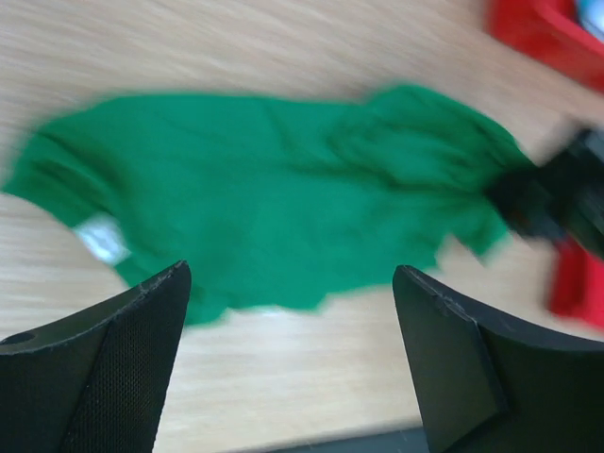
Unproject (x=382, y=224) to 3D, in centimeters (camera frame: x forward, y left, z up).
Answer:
(38.5, -8.3, 0.5)

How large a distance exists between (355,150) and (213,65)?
5.84 inches

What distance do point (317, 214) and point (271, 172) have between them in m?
0.060

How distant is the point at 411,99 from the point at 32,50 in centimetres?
31.4

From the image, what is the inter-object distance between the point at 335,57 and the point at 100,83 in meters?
0.204

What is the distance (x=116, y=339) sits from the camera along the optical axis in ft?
0.290

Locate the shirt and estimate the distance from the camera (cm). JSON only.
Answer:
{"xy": [274, 189], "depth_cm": 33.3}

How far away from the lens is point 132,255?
29.2 cm

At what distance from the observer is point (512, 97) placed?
0.447 metres

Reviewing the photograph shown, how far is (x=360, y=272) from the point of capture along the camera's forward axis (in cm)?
37.9

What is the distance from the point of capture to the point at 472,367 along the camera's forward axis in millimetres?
87

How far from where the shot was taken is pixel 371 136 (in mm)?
363

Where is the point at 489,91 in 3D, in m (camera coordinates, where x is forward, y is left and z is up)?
(0.431, -0.219, 0.161)

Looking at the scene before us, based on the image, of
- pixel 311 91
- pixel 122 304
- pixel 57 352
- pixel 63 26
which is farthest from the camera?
pixel 311 91

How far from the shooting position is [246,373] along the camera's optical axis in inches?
13.48

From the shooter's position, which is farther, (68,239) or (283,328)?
(283,328)

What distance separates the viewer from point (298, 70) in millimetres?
335

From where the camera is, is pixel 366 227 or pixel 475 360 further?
pixel 366 227
